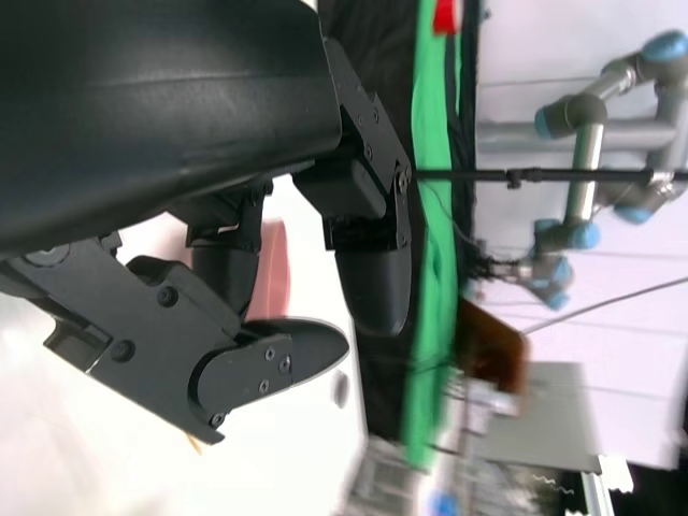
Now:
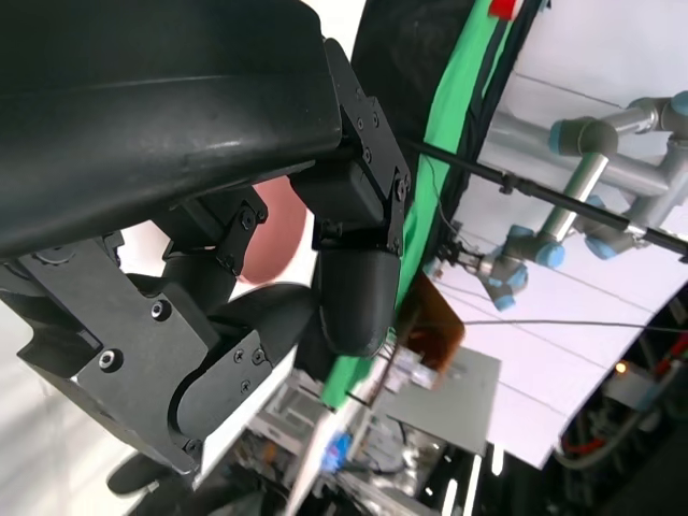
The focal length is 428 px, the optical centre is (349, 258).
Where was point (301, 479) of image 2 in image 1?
out of view
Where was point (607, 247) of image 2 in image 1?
[640, 210]
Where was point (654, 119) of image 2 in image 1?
[631, 75]
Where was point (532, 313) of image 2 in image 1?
[591, 300]
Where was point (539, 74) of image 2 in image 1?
[503, 77]
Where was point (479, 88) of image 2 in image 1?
[452, 105]
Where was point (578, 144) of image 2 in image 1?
[567, 122]
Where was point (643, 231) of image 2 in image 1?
[670, 175]
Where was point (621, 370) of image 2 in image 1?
out of view
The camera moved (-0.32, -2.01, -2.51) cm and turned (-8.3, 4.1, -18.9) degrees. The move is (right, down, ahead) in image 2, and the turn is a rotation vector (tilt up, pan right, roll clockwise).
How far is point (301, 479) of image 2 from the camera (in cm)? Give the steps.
In image 1: out of view, so can't triangulate
Depth ≈ 152.1 cm
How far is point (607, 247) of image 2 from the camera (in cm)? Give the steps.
In image 1: (640, 210)
Lens distortion: small
With the camera's turn undone = (640, 210) rotated by (8.3, -4.1, 18.9) degrees = (610, 240)
Shift in y = 240 − 247 = -7 px, too small to triangulate
Depth ≈ 159.9 cm
